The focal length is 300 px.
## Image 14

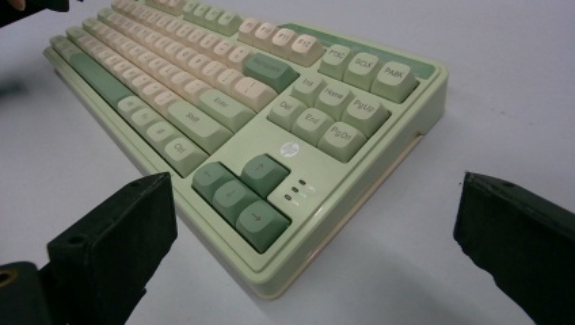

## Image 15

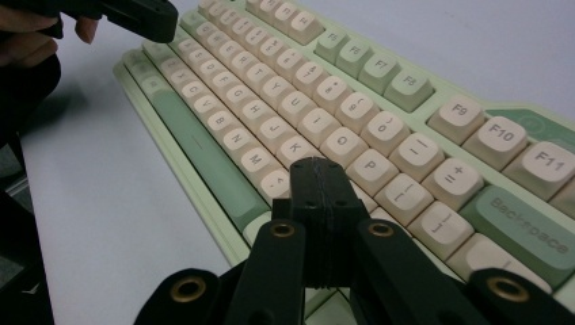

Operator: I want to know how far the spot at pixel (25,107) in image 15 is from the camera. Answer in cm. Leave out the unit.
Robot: 24
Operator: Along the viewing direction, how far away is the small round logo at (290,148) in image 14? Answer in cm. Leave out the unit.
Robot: 15
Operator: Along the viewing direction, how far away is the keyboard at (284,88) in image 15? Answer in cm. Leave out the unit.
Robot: 17
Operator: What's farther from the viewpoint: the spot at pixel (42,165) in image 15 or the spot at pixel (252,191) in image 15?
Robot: spot at pixel (42,165) in image 15
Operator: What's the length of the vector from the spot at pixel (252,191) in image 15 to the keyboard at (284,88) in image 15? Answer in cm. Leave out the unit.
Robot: 6
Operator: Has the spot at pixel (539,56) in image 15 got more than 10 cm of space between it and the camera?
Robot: yes
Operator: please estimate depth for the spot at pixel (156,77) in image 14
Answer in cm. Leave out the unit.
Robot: 22
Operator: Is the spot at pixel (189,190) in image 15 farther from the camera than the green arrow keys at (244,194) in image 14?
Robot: yes
